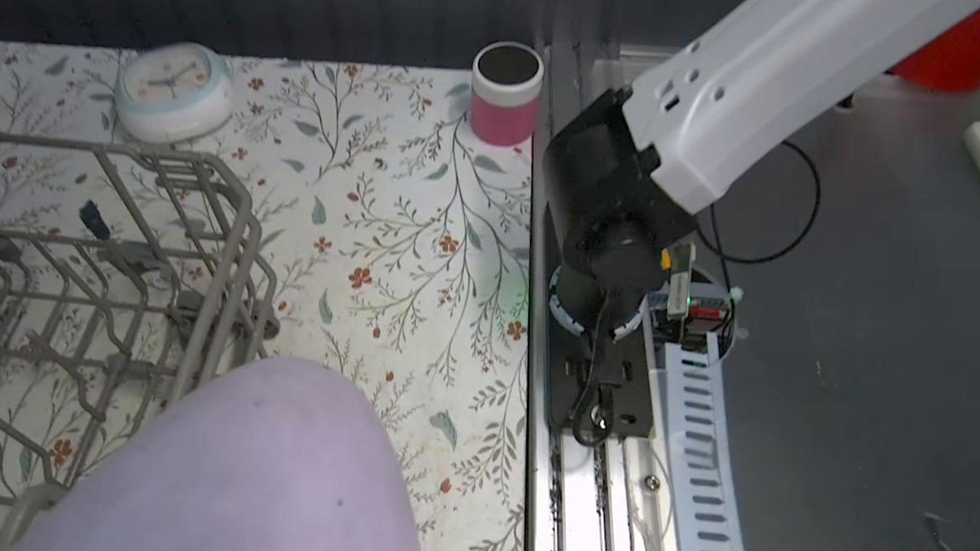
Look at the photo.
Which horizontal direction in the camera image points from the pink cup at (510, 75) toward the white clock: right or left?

left

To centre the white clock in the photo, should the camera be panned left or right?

left

